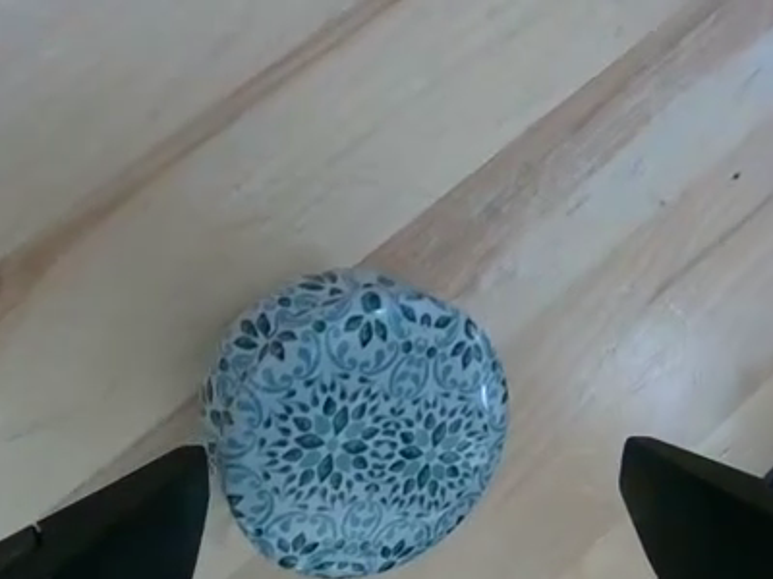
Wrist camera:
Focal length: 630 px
Operator: What is the distance between the camera and the teal patterned tin? No need to be exact. Spell it out.
Robot: twelve centimetres
Operator: How wide is the teal patterned tin, so I know how far to open the claw? No need to be exact. Spell it out.
Robot: six centimetres
